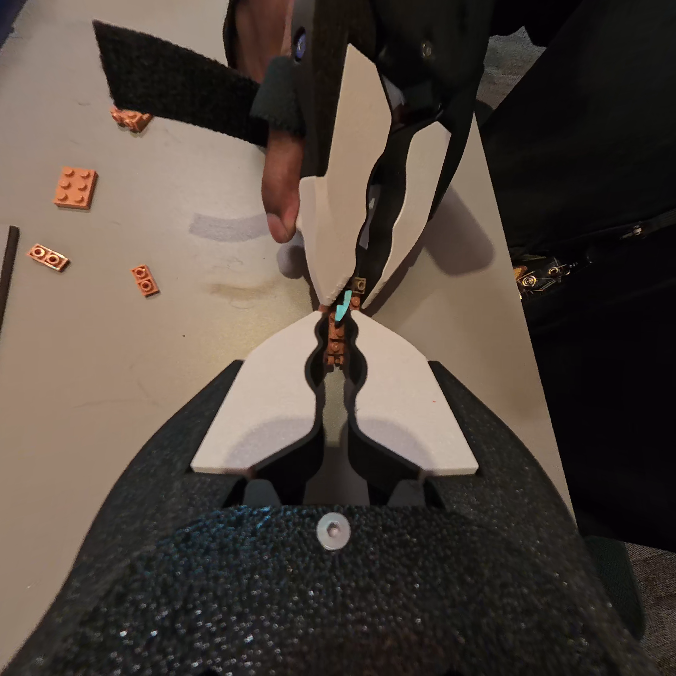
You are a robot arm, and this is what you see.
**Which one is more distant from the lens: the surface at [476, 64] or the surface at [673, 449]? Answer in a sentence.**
Depth comparison of the surface at [476, 64] and the surface at [673, 449]: the farther is the surface at [673, 449].

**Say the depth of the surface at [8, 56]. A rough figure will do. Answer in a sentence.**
The surface at [8, 56] has a depth from the camera of 17 centimeters.

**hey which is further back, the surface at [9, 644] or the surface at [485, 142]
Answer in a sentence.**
Between the surface at [485, 142] and the surface at [9, 644], the one that lies farther from the camera is the surface at [485, 142].

